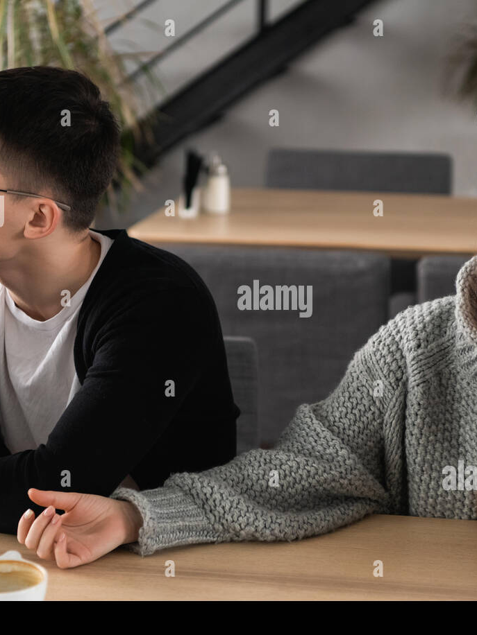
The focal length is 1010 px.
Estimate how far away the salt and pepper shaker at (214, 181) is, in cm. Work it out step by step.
Edges: (216, 154), (214, 214)
Physical span: about 19.7 cm
Apparent span = sqrt((216 - 214)^2 + (214 - 154)^2) = 60 px
Depth = focal length * physical span / apparent span = 1010 * 19.7 / 60 = 331.6 cm
